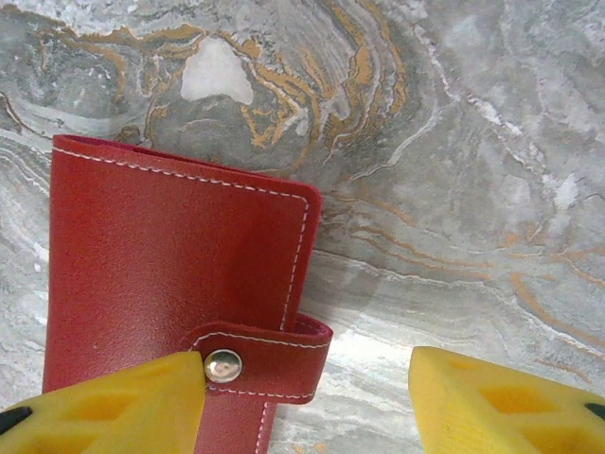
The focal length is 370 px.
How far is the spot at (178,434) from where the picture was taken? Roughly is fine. About 8 cm from the camera.
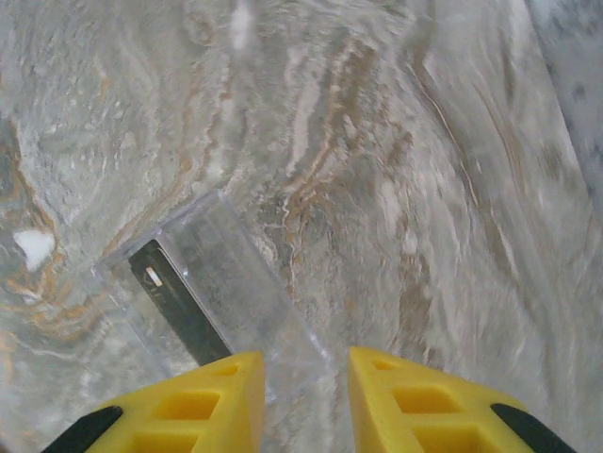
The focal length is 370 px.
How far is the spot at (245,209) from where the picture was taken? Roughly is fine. About 23 cm from the camera.
